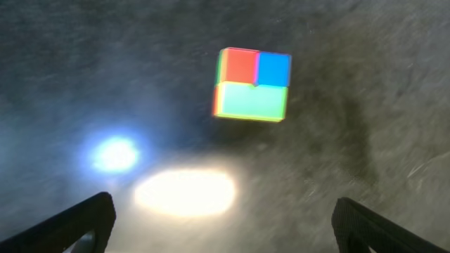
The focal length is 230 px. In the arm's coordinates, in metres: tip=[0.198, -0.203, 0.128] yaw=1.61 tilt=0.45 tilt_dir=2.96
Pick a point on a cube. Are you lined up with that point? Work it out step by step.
Cube: pixel (253, 84)
Spot straight below the gripper: (211, 153)
Offset right in the picture ≈ 0.027 m
Offset up in the picture ≈ 0.059 m
Picture right, in the arm's axes = (cos(yaw), sin(yaw)) = (cos(1.61), sin(1.61)) = (-0.039, 0.999)
Picture up, in the arm's axes = (-sin(yaw), cos(yaw)) = (-0.999, -0.039)
Move = offset right * picture right + offset up * picture up = 0.027 * (-0.039, 0.999) + 0.059 * (-0.999, -0.039) = (-0.060, 0.025) m
New position = tip + move = (0.198, -0.203) + (-0.060, 0.025) = (0.138, -0.178) m
Distance to move = sqrt((-0.060)^2 + 0.025^2) = 0.065 m
Lined up (within 0.02 m)? 0.065 >= 0.02, so no
